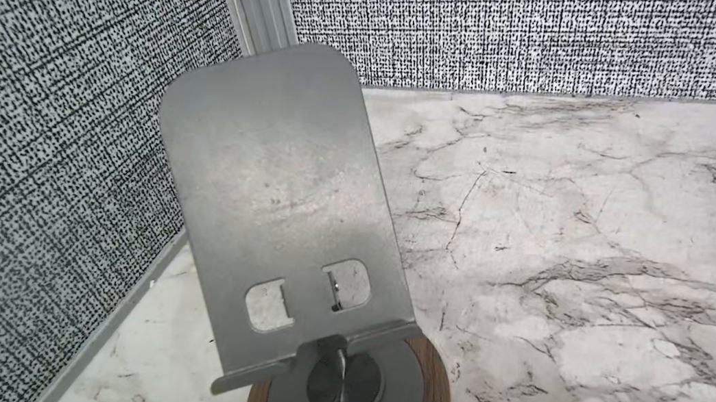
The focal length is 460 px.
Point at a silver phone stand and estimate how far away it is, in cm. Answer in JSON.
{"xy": [288, 201], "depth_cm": 15.8}
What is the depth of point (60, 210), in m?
0.30
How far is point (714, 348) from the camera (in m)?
0.22
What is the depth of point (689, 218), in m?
0.28
